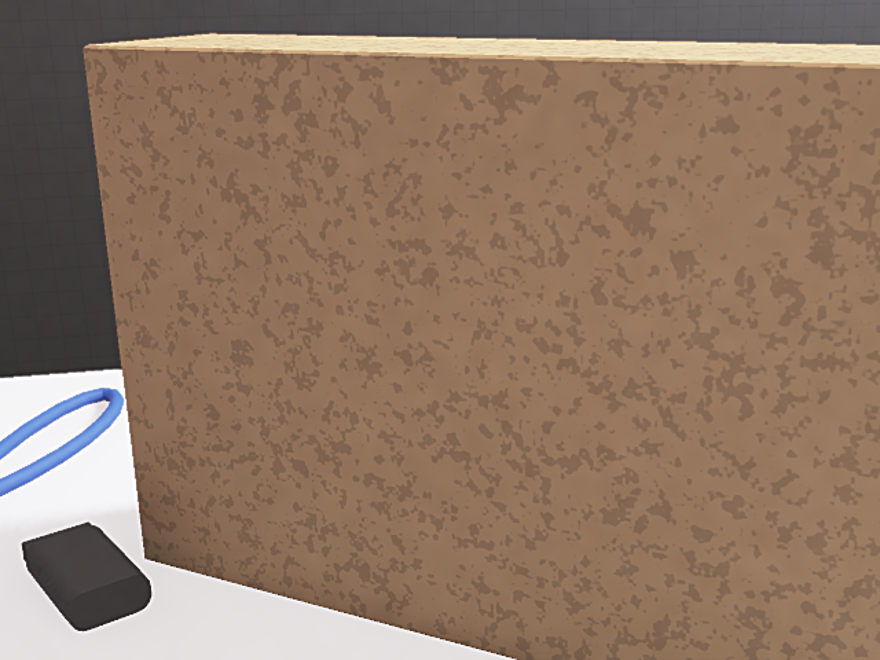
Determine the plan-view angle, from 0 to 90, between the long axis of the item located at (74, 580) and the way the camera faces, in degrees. approx. 36°
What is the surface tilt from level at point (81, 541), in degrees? approx. 0°
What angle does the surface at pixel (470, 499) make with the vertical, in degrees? approx. 0°
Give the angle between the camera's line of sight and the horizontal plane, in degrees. approx. 18°
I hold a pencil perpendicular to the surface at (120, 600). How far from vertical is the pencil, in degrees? approx. 90°
